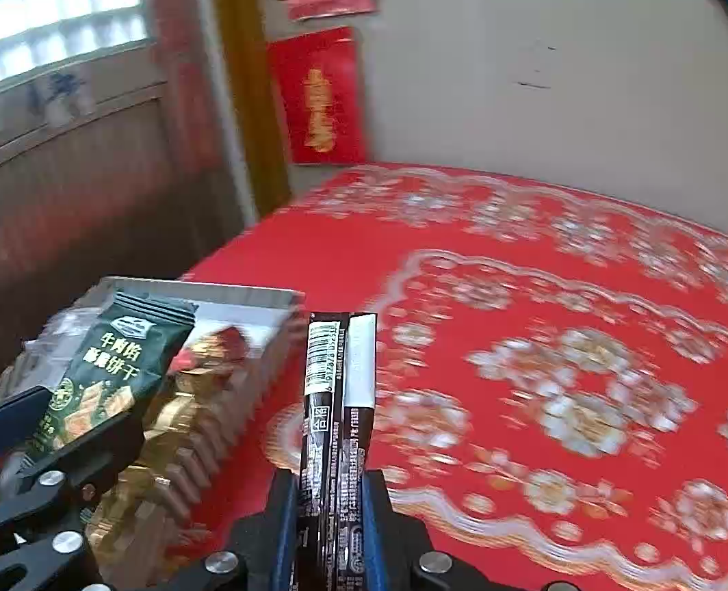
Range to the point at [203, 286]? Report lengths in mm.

about 331 mm

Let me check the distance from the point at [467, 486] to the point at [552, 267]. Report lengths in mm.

about 264 mm

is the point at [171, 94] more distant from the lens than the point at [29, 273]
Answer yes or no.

yes

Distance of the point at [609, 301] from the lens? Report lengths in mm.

about 341 mm

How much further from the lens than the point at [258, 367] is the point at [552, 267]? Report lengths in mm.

about 137 mm

